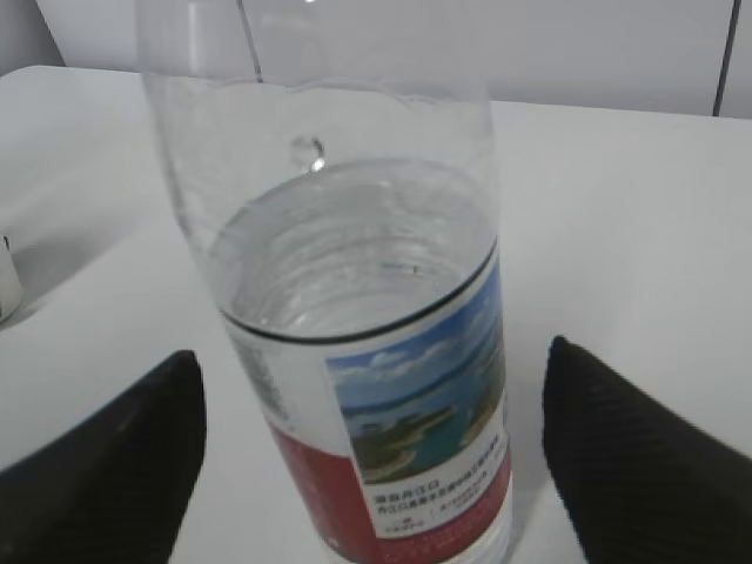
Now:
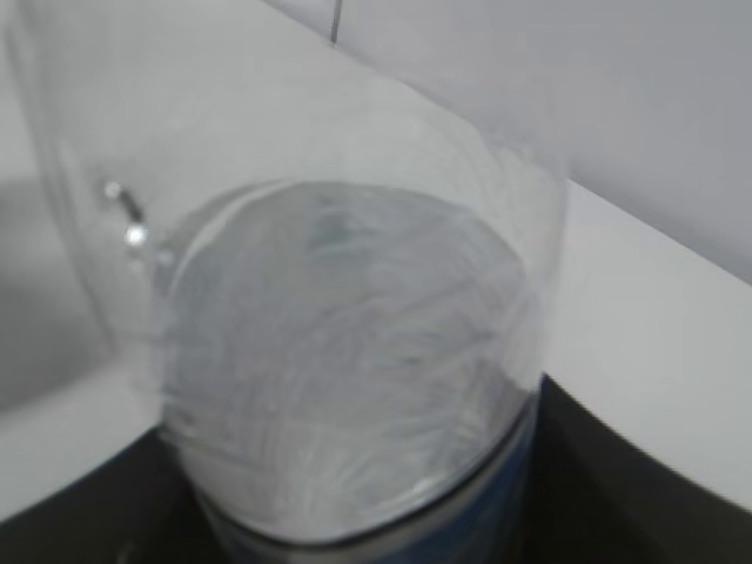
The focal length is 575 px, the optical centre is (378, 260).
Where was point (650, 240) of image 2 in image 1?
[573, 116]
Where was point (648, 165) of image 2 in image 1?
[544, 58]
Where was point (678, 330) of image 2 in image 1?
[615, 170]
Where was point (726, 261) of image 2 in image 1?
[641, 104]
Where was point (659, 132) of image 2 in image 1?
[539, 28]
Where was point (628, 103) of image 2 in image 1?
[505, 18]
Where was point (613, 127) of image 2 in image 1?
[504, 41]
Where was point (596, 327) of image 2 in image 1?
[548, 196]
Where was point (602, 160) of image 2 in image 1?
[508, 72]
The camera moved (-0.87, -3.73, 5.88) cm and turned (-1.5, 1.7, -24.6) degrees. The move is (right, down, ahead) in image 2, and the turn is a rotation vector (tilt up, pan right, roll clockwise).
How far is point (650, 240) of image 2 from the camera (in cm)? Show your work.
Match in image 1: (573, 116)
Lens distortion: small
Without the rotation = (573, 116) rotated by (1.5, -1.7, 24.6) degrees = (600, 192)
Parallax in x = 600 - 650 = -50 px
Pixels from centre = 600 - 378 = 222 px
Depth = (focal length · move right - pixels from centre · move ahead) / parallax = (575 · (-0.87) - 222 · 5.88) / (-50) = (-500.25 - 1305.36) / (-50) = -1805.61 / (-50) = 36.1 cm
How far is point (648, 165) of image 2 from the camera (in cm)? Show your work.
Match in image 1: (544, 58)
Lens distortion: small
Without the rotation = (544, 58) rotated by (1.5, -1.7, 24.6) degrees = (599, 128)
Parallax in x = 599 - 648 = -49 px
Pixels from centre = 599 - 378 = 221 px
Depth = (focal length · move right - pixels from centre · move ahead) / parallax = (575 · (-0.87) - 221 · 5.88) / (-49) = (-500.25 - 1299.48) / (-49) = -1799.73 / (-49) = 36.7 cm
